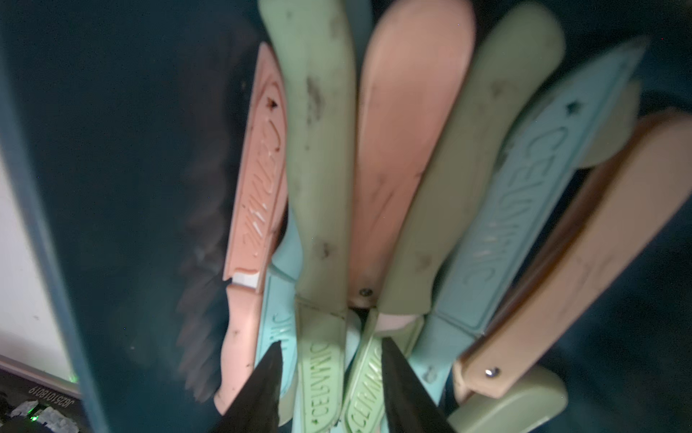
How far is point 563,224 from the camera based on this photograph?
76 mm

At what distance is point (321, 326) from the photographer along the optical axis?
88 mm

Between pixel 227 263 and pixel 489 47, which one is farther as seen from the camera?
pixel 227 263

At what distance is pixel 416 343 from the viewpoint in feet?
0.314

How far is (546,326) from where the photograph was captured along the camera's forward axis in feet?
0.267

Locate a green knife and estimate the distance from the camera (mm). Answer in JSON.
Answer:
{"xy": [322, 371], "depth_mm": 98}

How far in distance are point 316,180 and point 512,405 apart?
0.367 ft

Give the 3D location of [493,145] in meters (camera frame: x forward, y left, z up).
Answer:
(0.066, -0.043, 0.018)

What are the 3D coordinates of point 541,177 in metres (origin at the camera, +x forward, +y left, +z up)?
(0.067, -0.057, 0.010)

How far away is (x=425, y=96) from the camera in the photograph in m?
0.063

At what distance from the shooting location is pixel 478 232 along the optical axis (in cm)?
7.7

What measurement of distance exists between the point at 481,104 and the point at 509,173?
0.021 meters

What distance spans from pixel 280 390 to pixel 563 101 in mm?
104

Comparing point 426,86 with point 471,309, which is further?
point 471,309

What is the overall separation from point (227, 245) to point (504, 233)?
0.336 feet

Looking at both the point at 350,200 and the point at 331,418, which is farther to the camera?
the point at 331,418

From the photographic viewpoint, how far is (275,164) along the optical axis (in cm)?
8.1

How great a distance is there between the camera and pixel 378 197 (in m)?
0.073
